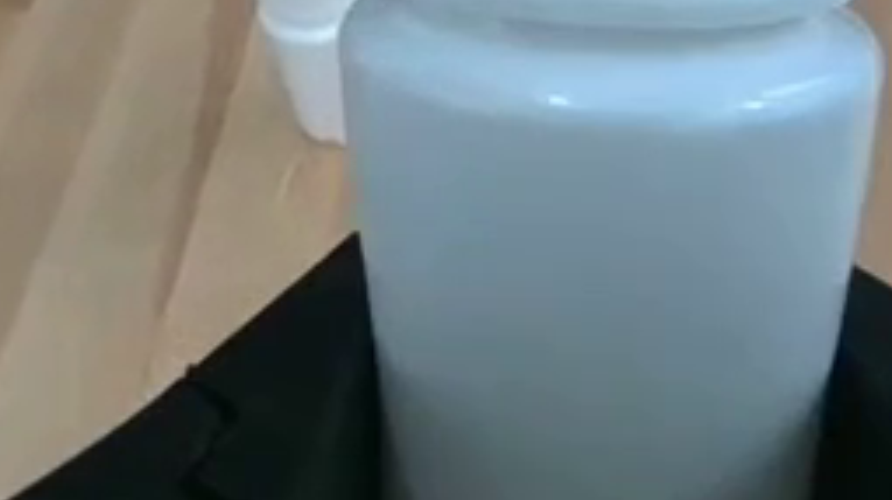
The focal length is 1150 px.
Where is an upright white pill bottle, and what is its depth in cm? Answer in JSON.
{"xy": [624, 208], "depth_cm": 6.6}
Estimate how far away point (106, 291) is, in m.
0.338
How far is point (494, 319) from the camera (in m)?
0.071
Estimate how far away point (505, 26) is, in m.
0.067
